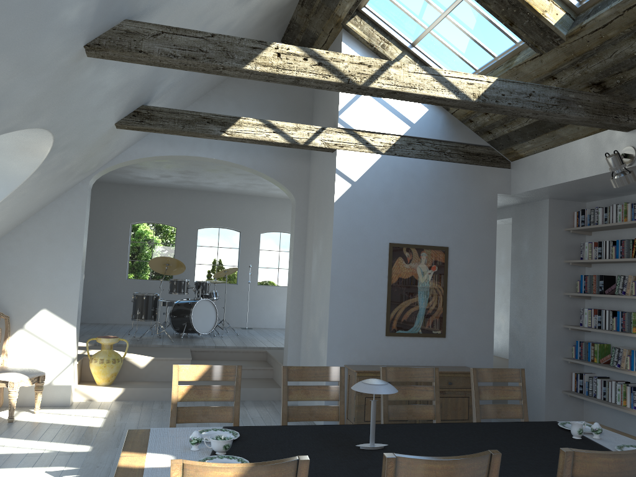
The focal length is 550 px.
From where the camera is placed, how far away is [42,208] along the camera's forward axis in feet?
21.4

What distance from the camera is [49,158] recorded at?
203 inches

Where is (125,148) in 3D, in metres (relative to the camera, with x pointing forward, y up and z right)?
(6.72, 1.09, -2.35)

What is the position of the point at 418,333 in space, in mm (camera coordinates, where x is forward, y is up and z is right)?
(6255, -1083, 1139)

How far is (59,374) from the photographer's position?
646 cm

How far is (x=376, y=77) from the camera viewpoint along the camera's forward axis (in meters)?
4.20

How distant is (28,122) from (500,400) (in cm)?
653

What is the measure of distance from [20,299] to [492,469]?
5.98 meters

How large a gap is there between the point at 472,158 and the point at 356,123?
1.50 m

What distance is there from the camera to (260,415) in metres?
6.48

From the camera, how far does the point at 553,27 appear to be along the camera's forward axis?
14.8 feet

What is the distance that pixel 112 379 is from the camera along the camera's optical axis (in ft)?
22.9

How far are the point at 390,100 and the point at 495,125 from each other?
1.22 m

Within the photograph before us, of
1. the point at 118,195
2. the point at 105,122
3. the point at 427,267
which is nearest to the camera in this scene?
the point at 105,122

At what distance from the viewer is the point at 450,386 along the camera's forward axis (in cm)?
596

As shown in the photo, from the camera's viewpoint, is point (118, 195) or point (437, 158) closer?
point (437, 158)

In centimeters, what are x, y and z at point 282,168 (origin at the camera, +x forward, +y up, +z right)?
(729, 93, -46)

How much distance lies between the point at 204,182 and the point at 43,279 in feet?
15.8

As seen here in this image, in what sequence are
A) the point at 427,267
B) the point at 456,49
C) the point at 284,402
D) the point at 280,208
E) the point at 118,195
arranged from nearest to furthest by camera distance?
1. the point at 284,402
2. the point at 456,49
3. the point at 427,267
4. the point at 118,195
5. the point at 280,208

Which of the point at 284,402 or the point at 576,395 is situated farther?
the point at 576,395

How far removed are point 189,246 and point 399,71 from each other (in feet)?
28.1

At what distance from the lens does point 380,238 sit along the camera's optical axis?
6218 millimetres
